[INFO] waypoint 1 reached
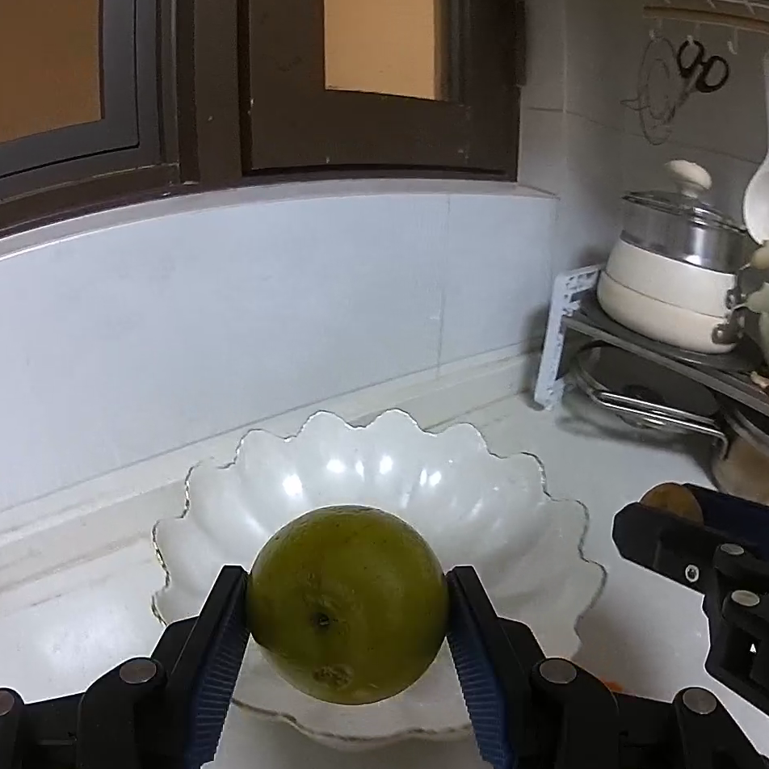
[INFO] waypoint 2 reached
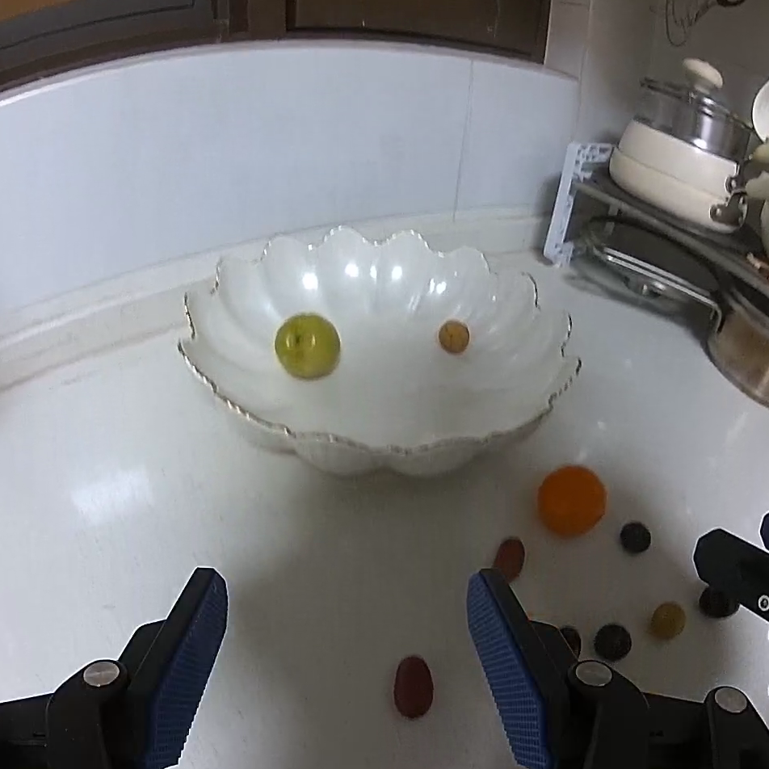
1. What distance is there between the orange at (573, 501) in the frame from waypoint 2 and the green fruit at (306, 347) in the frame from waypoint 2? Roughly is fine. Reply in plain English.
Around 208 millimetres, point to point.
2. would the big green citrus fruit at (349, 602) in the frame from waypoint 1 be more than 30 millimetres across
yes
